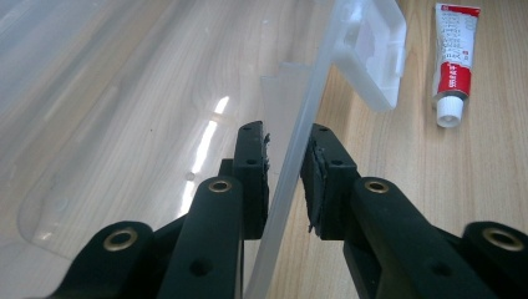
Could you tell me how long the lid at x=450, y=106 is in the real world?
That's around 2.0 cm.
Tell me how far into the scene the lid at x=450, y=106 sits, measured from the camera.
Maybe 17.6 cm.
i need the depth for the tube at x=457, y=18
It's about 22.0 cm away.
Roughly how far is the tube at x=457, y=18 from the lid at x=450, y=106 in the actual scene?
I'd say 9.8 cm.
